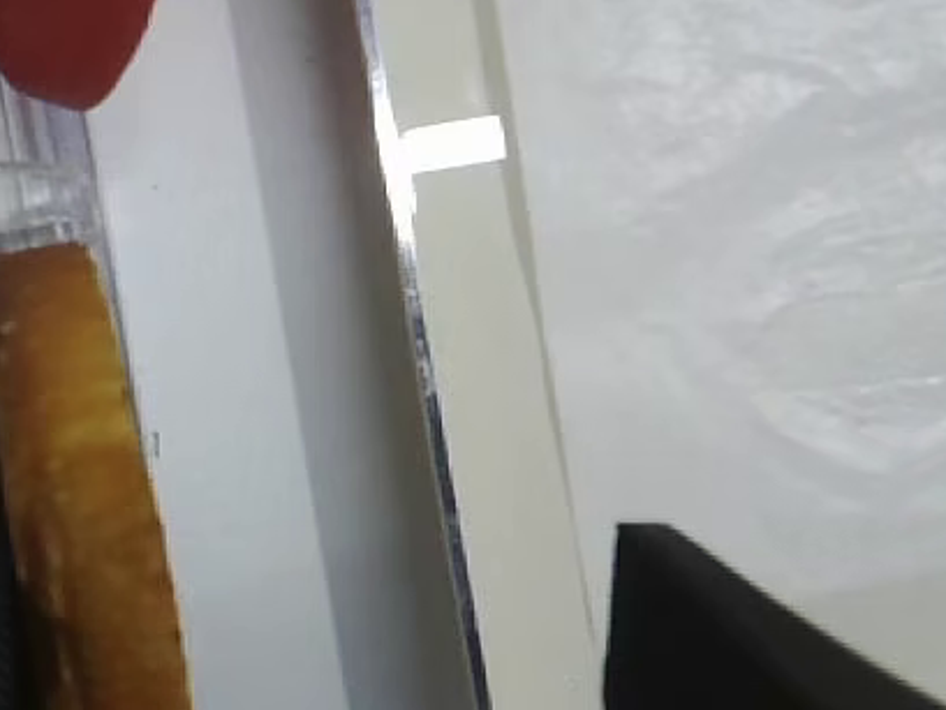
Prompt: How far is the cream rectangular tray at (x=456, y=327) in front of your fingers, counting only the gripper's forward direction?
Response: 11.8 centimeters

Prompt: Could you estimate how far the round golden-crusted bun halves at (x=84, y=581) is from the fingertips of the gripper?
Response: 2.6 centimeters

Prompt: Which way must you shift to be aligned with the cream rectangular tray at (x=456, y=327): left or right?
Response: right

